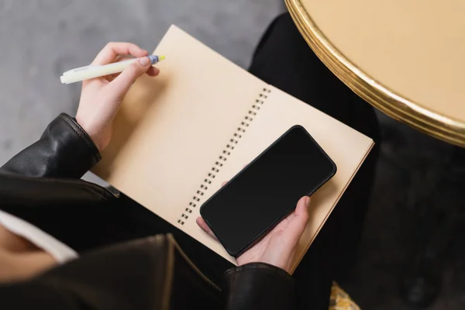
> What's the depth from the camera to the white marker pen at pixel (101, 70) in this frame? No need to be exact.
85 cm
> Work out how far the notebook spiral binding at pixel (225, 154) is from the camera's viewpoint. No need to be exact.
85 cm
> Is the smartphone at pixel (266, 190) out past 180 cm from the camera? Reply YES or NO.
NO
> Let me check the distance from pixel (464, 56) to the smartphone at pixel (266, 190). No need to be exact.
25 cm
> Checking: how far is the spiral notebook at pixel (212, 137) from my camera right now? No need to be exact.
86 cm
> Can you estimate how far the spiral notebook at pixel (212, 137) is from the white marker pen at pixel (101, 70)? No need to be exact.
15 cm
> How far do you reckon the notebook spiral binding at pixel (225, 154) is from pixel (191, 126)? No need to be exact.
5 cm
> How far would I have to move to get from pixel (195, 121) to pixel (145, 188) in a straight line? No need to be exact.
10 cm
